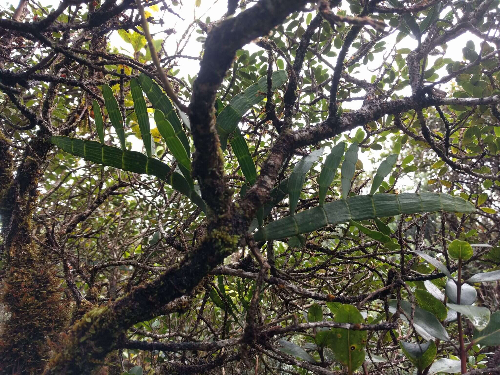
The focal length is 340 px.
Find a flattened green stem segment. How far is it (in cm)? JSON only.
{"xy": [361, 211], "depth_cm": 27.8}
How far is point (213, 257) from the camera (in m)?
0.25
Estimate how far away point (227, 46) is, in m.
0.21
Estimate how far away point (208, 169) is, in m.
0.24
